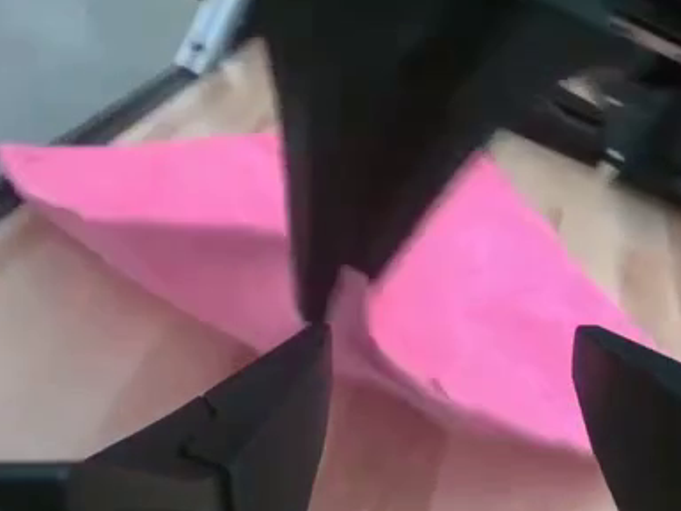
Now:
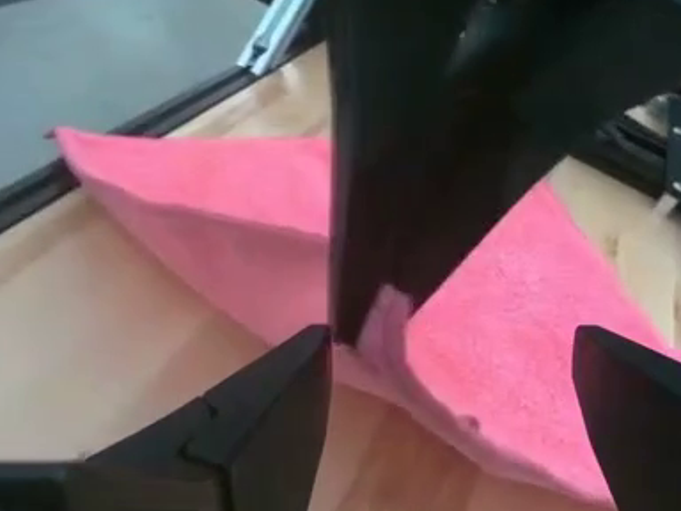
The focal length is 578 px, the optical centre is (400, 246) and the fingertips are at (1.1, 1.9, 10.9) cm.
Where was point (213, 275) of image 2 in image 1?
[174, 279]
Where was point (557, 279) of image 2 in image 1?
[505, 249]
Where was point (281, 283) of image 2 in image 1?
[241, 279]
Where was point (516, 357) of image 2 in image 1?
[476, 326]
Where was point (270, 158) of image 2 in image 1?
[220, 157]
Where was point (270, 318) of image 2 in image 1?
[236, 315]
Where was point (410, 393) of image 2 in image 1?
[380, 367]
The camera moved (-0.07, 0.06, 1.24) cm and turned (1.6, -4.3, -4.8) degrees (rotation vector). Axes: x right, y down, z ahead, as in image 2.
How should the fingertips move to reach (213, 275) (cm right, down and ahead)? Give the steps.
Same point in image 1: (174, 279)
Lens distortion: small
With the camera's turn undone = (174, 279) rotated by (-1.6, 4.3, 4.8) degrees = (220, 277)
Parallax in x = 220 - 213 = 7 px, too small to triangulate
Estimated depth ≈ 25.4 cm
Right of the camera = (x - centre x) × depth / focal length = (213 - 400) × 25.4 / 578 = -8.2 cm
Down from the camera = (y - centre y) × depth / focal length = (275 - 246) × 25.4 / 578 = 1.3 cm
Offset = (right, down, depth) - fingertips = (-8.2, 1.3, 25.4) - (1.1, 1.9, 10.9) = (-9.3, -0.6, 14.5) cm
Is that point where the fingertips would close? no
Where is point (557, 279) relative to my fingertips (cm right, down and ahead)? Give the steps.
Same point in image 1: (505, 249)
Lens distortion: small
With the camera's turn undone = (505, 249) rotated by (-1.6, 4.3, 4.8) degrees = (549, 276)
Parallax in x = 549 - 557 = -8 px, too small to triangulate
Estimated depth ≈ 32.5 cm
Right of the camera = (x - centre x) × depth / focal length = (557 - 400) × 32.5 / 578 = 8.8 cm
Down from the camera = (y - centre y) × depth / focal length = (279 - 246) × 32.5 / 578 = 1.9 cm
Offset = (right, down, depth) - fingertips = (8.8, 1.9, 32.5) - (1.1, 1.9, 10.9) = (7.7, 0.0, 21.6) cm
Is that point where the fingertips would close? no
